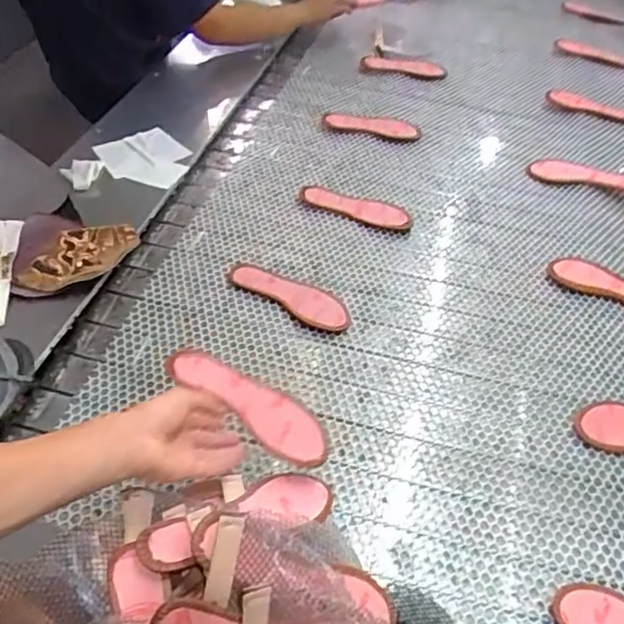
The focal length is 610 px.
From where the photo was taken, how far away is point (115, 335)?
3.144 ft

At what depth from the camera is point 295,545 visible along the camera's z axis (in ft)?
1.976

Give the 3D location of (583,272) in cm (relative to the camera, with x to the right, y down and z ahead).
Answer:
(48.9, -7.2, 110.1)

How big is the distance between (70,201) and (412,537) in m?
0.801

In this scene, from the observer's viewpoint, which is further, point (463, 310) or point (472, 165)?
point (472, 165)

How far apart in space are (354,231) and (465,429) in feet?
1.449

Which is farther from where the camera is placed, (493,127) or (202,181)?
(493,127)

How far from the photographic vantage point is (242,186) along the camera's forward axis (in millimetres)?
1221

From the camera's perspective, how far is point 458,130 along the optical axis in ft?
4.684

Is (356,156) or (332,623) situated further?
(356,156)

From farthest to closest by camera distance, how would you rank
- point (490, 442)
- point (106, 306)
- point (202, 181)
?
point (202, 181), point (106, 306), point (490, 442)

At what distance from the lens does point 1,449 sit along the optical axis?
0.462m

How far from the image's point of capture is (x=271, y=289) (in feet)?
3.352

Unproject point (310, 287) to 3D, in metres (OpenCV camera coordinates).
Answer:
(-0.003, -0.041, 1.035)

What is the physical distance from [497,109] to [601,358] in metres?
0.805

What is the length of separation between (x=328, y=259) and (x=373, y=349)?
0.681ft

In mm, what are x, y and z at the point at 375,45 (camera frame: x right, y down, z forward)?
(171, -717, 1643)

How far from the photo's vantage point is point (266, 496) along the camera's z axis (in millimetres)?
669

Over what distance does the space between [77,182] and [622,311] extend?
99.9cm

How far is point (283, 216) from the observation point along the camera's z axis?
3.826 feet

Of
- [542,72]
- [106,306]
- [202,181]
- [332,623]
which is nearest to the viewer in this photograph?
[332,623]

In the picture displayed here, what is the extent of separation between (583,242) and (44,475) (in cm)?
103.5

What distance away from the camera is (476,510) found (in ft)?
2.603
